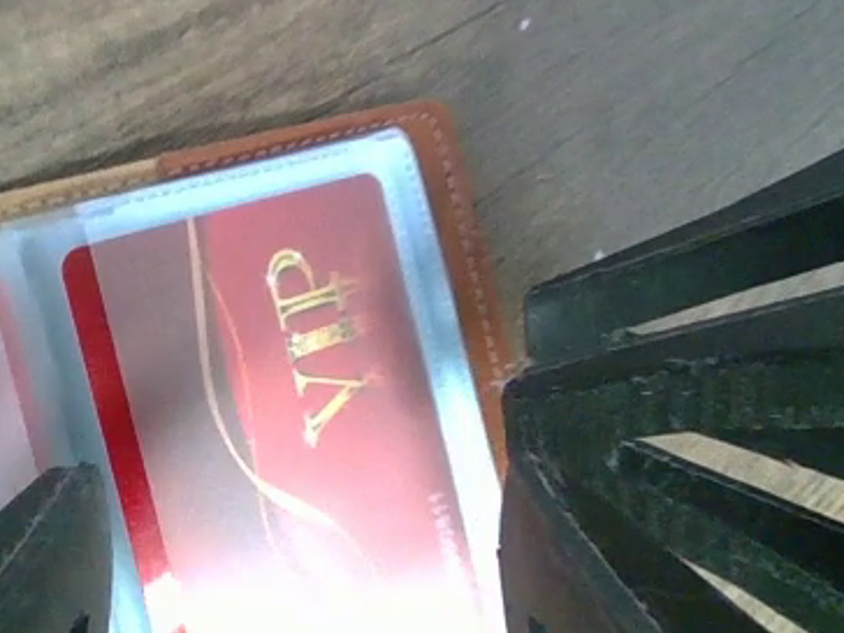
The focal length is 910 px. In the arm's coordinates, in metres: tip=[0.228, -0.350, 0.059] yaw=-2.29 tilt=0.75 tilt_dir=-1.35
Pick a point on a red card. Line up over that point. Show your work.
Red card: at (249, 330)
Spot straight below the gripper: (180, 468)
Error right in the image ~ 0.010 m
Error up in the image ~ 0.019 m
Image right, in the arm's axes = (cos(yaw), sin(yaw)) = (cos(-2.29), sin(-2.29)) = (-0.659, -0.752)
Image up, in the arm's axes = (-sin(yaw), cos(yaw)) = (0.752, -0.659)
Move = error right * image right + error up * image up = 0.010 * (-0.659, -0.752) + 0.019 * (0.752, -0.659) = (0.008, -0.020) m
Target = tip + move = (0.228, -0.350) + (0.008, -0.020) = (0.236, -0.370) m
Distance to move = sqrt(0.008**2 + (-0.020)**2) = 0.022 m
Lined up before moving (within 0.02 m)? 0.022 >= 0.02, so no
